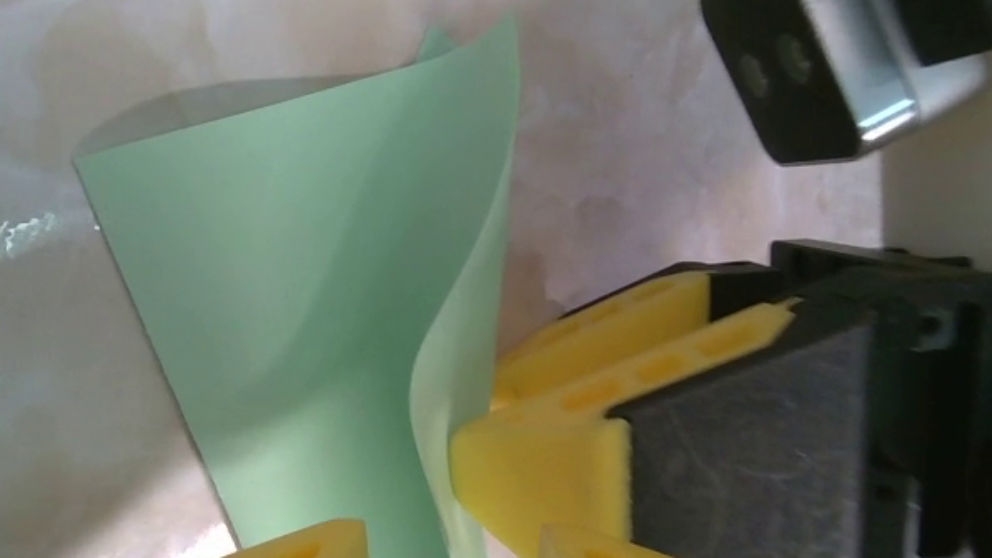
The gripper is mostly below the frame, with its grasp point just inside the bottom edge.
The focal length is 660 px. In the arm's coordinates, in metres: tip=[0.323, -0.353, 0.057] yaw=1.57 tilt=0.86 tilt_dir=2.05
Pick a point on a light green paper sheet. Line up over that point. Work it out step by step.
Light green paper sheet: at (310, 242)
Spot straight below the gripper: (298, 481)
Error right in the picture ≈ 0.003 m
Error up in the picture ≈ 0.044 m
Picture right, in the arm's axes = (cos(yaw), sin(yaw)) = (cos(1.57), sin(1.57)) = (0.001, 1.000)
Picture up, in the arm's axes = (-sin(yaw), cos(yaw)) = (-1.000, 0.001)
Move = error right * picture right + error up * picture up = 0.003 * (0.001, 1.000) + 0.044 * (-1.000, 0.001) = (-0.044, 0.003) m
Target = tip + move = (0.323, -0.353) + (-0.044, 0.003) = (0.279, -0.350) m
Distance to move = sqrt((-0.044)^2 + 0.003^2) = 0.044 m
Lined up to begin with (within 0.02 m)? 0.044 >= 0.02, so no
